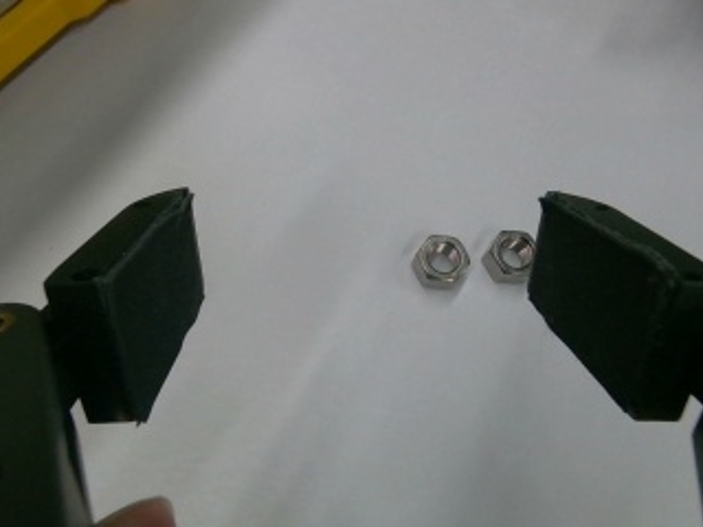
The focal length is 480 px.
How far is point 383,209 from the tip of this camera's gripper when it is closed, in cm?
11.7

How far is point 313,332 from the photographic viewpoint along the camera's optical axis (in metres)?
0.199

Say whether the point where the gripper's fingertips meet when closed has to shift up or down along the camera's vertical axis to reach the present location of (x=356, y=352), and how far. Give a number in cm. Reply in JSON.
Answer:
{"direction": "down", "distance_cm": 4.1}

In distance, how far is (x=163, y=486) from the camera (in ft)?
0.573

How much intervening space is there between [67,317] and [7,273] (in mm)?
166

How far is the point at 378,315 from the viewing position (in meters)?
0.204

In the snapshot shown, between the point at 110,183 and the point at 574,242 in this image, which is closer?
the point at 574,242

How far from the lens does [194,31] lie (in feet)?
0.830

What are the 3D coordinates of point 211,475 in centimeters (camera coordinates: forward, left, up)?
(17.7, 5.3, -8.0)

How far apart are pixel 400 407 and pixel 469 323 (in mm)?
46

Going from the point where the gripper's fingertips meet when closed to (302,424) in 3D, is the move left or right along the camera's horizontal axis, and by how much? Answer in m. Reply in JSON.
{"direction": "left", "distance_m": 0.021}

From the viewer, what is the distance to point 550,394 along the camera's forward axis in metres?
0.198

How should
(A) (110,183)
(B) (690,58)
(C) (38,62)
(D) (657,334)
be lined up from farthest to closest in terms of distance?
(B) (690,58) → (C) (38,62) → (A) (110,183) → (D) (657,334)

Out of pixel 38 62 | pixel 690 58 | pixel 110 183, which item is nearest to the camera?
pixel 110 183

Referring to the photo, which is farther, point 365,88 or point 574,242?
point 365,88

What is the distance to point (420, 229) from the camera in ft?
0.721

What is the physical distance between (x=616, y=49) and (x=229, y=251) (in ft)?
0.782

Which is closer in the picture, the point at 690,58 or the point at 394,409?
the point at 394,409

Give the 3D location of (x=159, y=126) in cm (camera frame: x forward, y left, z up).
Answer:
(23.1, 9.5, 6.7)

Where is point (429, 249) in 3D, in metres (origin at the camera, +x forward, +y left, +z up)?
(0.206, -0.033, 0.006)

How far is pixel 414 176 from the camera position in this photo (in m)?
0.230

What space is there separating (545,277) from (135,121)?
0.209 meters

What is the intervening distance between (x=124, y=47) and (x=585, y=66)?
0.248 metres

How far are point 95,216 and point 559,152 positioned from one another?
0.734 feet

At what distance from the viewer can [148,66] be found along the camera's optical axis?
0.243 metres

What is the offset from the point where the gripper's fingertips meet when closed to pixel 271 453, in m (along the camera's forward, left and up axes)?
(0.074, 0.032, -0.078)

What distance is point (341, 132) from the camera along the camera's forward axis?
236 millimetres
